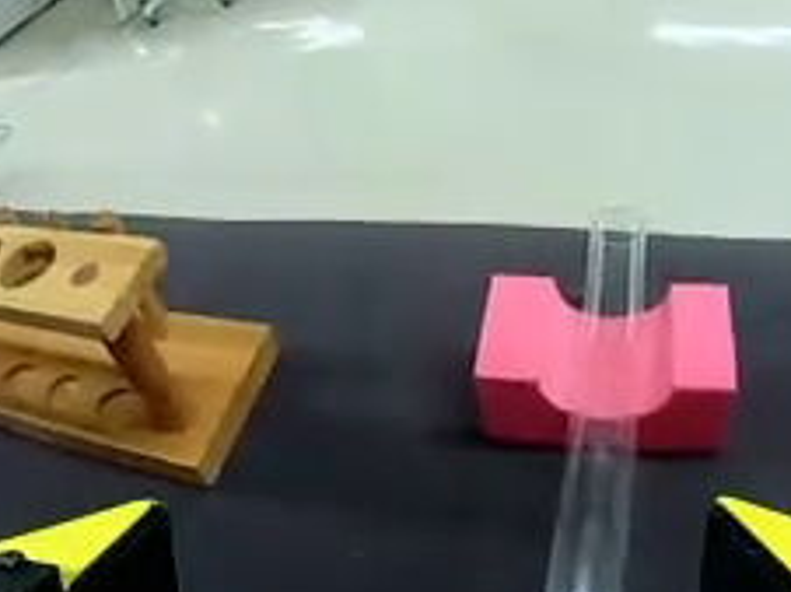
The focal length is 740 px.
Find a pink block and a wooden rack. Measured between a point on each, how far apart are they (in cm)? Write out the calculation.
Pink block: pixel (547, 373), depth: about 22.1 cm
Wooden rack: pixel (26, 320), depth: about 19.6 cm
Gap across the image: about 15.8 cm
Depth gap = 22.1 - 19.6 = 2.5 cm
Straight-line distance = sqrt(gap across the image^2 + depth gap^2) = sqrt(15.8^2 + 2.5^2) = 16.0 cm
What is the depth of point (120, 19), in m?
2.938
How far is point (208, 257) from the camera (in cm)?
33.2
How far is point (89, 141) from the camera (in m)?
2.109
